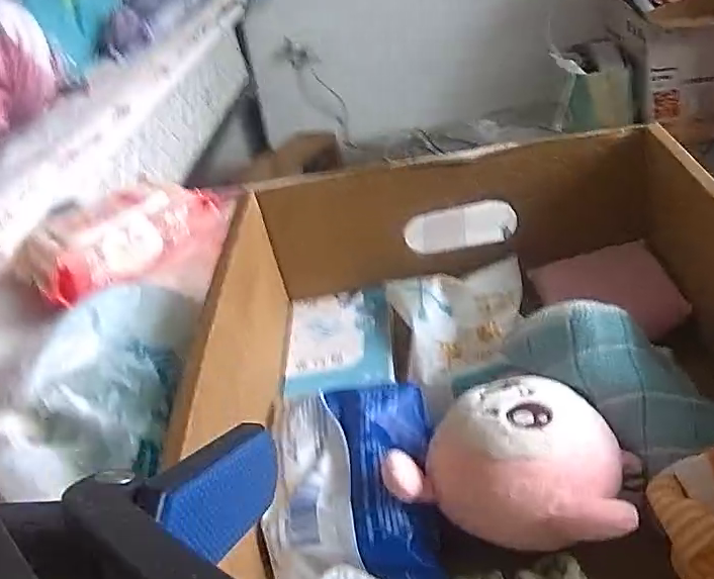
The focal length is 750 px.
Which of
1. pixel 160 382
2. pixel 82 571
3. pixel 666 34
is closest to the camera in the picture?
pixel 82 571

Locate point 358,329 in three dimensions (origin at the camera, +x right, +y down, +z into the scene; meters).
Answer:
(0.001, 0.027, 0.507)

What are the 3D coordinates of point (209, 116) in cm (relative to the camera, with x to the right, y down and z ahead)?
(-34.5, -38.6, 167.9)

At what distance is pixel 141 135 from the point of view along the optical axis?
125.0cm

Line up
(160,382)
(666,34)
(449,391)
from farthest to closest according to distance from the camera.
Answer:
1. (666,34)
2. (449,391)
3. (160,382)

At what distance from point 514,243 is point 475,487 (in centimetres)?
24.4

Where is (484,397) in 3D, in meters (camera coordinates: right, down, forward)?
(0.058, 0.050, 0.342)

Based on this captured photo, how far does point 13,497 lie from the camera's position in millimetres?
327

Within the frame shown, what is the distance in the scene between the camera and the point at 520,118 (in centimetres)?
204.5

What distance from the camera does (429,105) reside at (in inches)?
83.98

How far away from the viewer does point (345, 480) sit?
0.352 metres

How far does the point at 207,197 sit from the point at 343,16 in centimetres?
145.1

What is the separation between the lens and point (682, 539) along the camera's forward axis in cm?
28.2

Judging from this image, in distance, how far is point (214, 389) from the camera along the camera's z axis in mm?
353

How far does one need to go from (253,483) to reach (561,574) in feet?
0.767

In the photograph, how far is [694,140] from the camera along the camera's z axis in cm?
174.6

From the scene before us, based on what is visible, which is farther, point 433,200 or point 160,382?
point 433,200

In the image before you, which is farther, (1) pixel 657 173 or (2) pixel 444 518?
(1) pixel 657 173

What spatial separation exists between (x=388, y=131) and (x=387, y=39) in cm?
27.7

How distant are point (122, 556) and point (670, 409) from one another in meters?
0.314

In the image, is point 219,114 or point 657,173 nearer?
point 657,173

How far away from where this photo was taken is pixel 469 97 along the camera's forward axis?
2105mm

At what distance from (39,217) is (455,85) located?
4.849 ft
